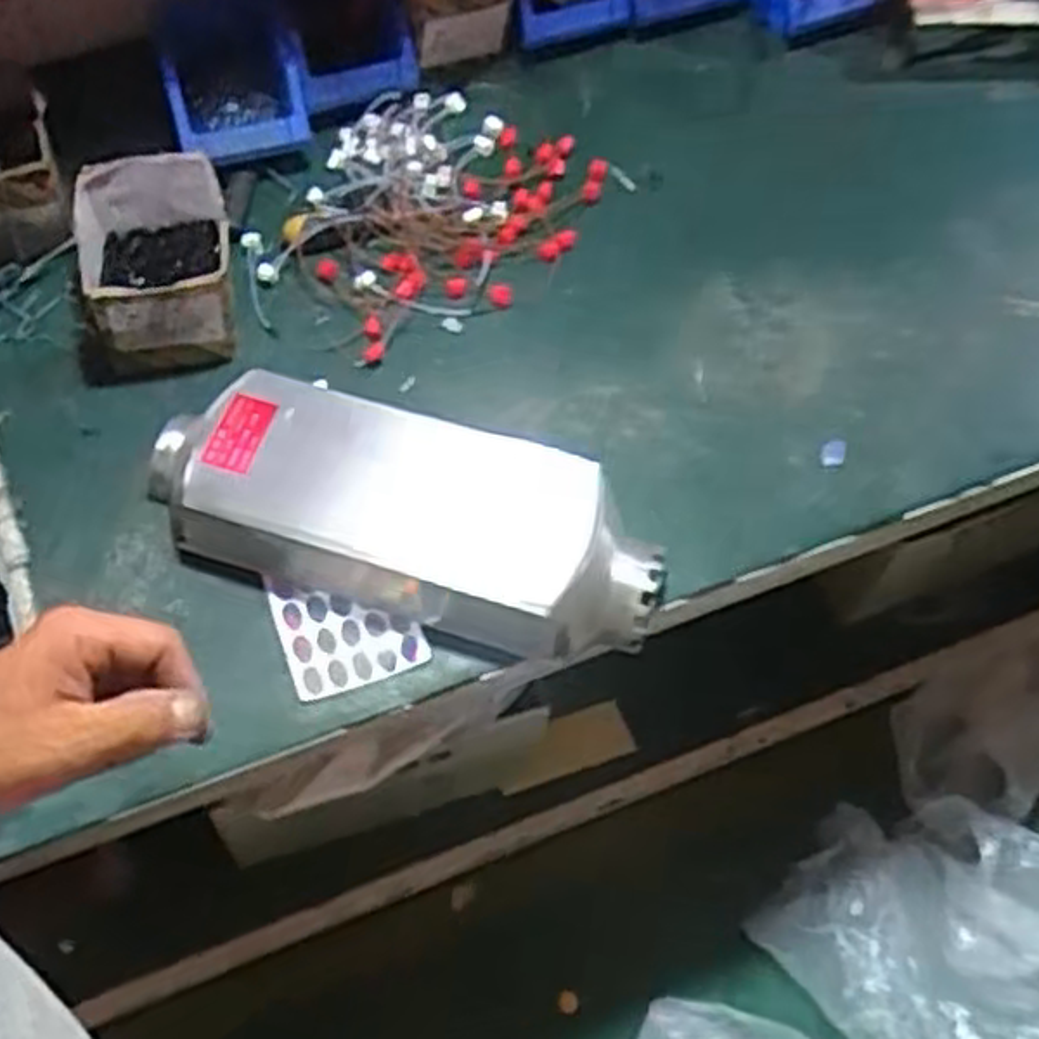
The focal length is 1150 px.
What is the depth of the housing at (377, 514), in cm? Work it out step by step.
Opposite edges: (157, 436), (660, 598)
True size: about 38.1 cm
Size in pixels = sqrt((660 - 157)^2 + (598 - 436)^2) = 528 px
Distance from the camera = focal length * true size / size in pixels = 1150 * 38.1 / 528 = 83.0 cm
